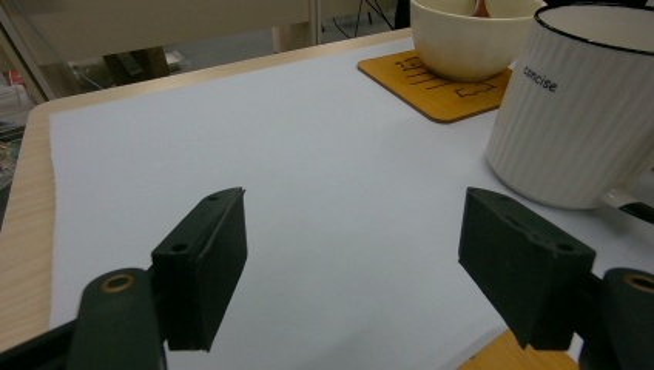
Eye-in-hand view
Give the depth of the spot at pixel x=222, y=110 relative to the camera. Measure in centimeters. 29.6cm
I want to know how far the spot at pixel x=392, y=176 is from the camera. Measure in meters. 0.228m
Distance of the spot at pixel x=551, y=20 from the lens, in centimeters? 19.7cm
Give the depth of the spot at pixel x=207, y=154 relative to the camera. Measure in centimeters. 24.7cm
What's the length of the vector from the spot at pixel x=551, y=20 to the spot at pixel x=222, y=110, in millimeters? 248mm
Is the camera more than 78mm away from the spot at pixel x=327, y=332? Yes
